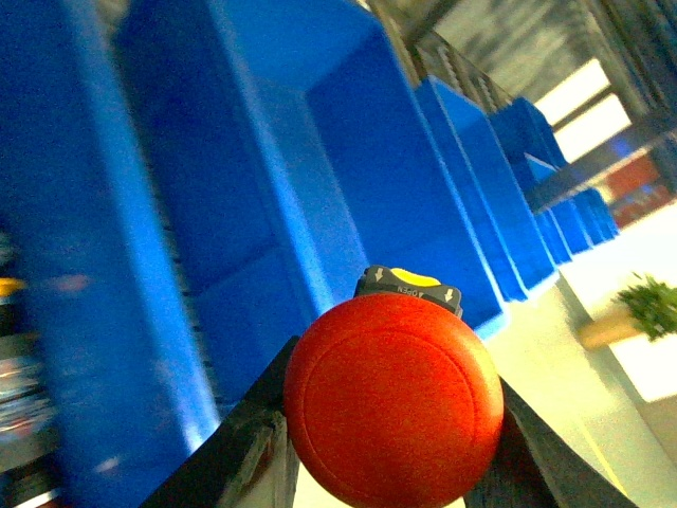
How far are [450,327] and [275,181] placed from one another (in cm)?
24.3

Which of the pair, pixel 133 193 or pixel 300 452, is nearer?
pixel 300 452

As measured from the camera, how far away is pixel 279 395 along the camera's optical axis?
0.076 meters

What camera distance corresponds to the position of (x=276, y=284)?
30.2 cm

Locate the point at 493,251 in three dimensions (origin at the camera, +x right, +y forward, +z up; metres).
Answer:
(0.257, 0.698, 0.014)

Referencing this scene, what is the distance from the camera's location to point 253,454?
0.063m

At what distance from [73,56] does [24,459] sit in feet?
0.785

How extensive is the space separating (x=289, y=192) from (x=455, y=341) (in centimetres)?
24.8

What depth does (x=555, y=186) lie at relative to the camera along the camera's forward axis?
3.452 feet

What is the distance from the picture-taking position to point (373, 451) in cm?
6.8

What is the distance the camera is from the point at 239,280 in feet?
1.077

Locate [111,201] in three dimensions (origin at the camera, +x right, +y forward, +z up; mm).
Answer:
(-120, 221, 31)

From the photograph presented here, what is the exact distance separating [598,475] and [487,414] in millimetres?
18

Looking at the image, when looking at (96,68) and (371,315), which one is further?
(96,68)

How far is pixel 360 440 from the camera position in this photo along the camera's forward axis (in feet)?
0.224

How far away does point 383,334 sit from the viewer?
6.9 centimetres

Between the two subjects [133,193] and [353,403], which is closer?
[353,403]
